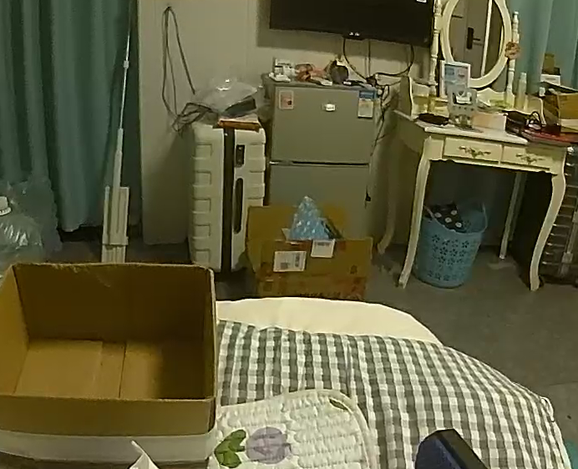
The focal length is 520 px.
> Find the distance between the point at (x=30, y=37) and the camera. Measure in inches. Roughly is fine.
75 in
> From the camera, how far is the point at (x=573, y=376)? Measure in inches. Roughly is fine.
64 in
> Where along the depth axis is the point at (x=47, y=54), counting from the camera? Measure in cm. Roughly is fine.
196 cm
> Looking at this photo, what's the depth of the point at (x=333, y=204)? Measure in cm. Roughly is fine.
199 cm
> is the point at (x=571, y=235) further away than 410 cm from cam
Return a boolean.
false
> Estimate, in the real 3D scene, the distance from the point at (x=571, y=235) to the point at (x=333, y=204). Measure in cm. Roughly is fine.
116 cm
